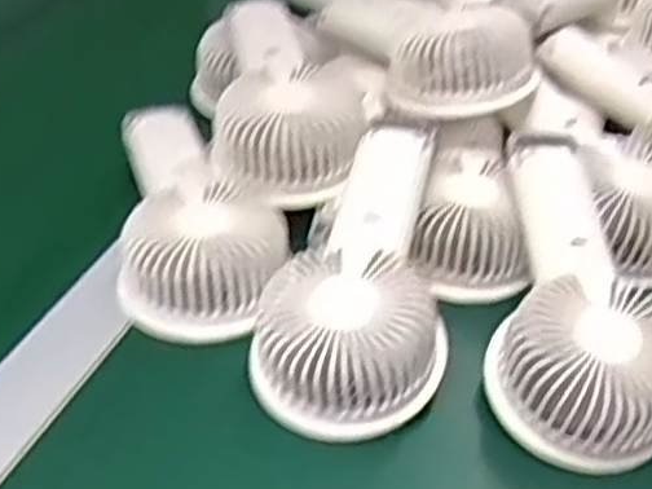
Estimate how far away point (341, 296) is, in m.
0.437
